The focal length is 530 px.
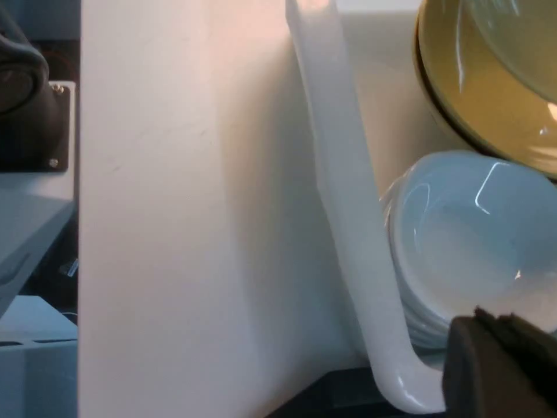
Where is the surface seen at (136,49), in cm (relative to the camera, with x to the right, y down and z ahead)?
(-12.7, -14.2, 47.7)

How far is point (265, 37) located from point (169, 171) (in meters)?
0.163

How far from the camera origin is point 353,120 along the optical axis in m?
0.343

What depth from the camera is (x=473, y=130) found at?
369 millimetres

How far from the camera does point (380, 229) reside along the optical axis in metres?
0.331

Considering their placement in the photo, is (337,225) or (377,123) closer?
(337,225)

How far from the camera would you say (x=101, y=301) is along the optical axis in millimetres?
400

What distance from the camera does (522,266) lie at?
334 millimetres

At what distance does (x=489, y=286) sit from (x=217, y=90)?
0.284 metres

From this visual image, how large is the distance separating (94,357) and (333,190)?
0.214m

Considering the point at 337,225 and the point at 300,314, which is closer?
the point at 337,225

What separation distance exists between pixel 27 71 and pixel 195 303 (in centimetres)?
20.2

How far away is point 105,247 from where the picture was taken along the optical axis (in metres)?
0.415

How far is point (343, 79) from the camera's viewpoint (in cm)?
35.0

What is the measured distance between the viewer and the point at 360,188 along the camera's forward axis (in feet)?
1.093

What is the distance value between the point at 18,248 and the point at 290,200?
239mm

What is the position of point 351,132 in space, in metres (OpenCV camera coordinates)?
(0.047, -0.050, 0.340)

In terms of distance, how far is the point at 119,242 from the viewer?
41.7cm

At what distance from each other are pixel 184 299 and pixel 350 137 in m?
0.179

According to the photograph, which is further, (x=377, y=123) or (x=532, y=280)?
(x=377, y=123)

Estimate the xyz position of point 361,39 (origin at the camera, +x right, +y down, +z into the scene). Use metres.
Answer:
(0.080, -0.164, 0.510)
